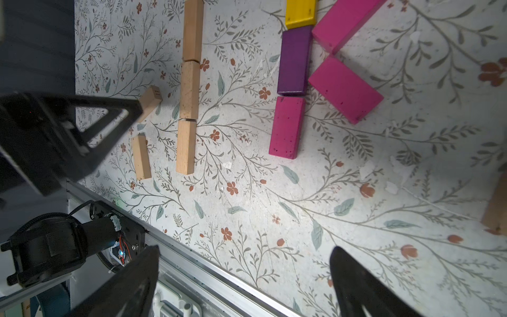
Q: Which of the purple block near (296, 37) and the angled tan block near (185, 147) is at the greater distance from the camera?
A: the angled tan block
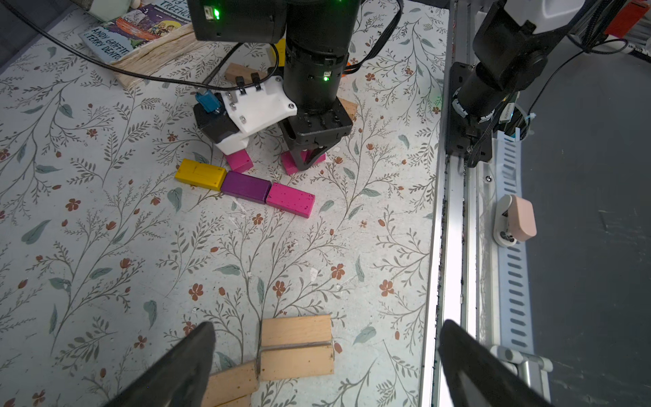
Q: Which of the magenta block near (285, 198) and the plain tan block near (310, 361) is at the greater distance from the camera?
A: the magenta block
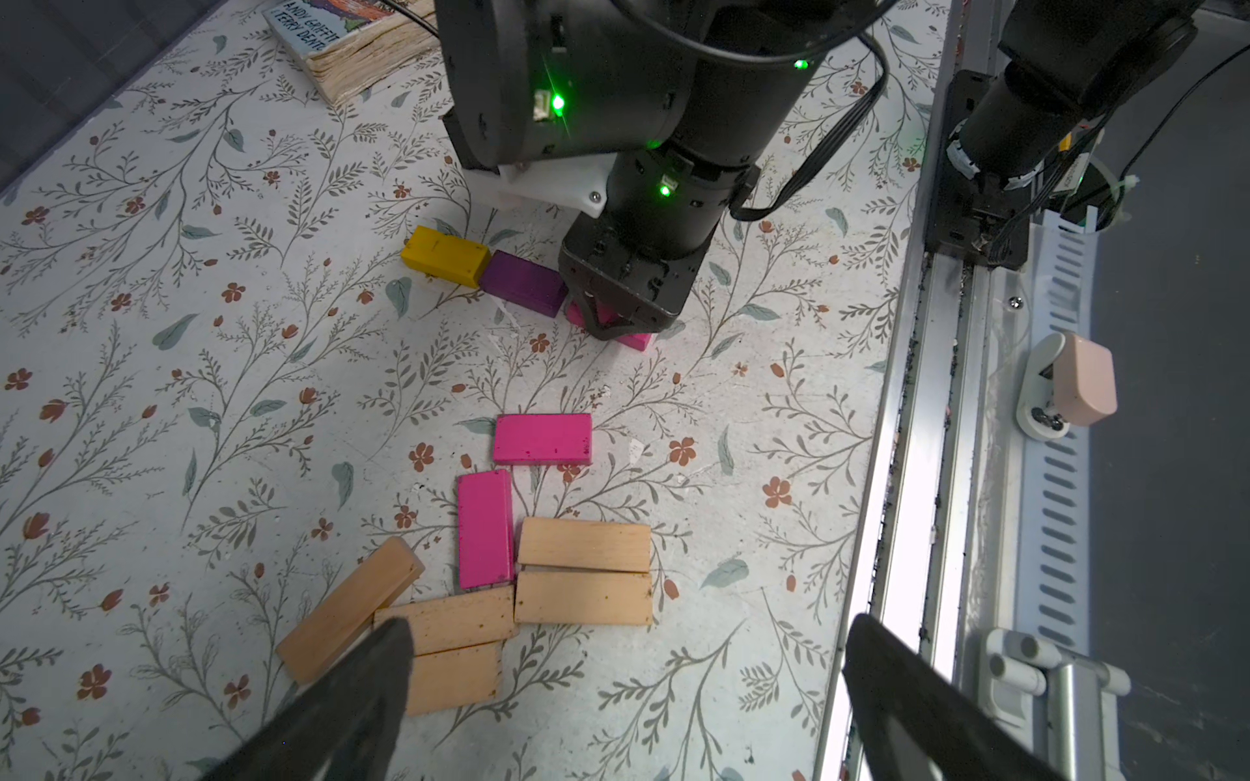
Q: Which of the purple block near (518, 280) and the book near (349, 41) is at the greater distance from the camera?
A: the book
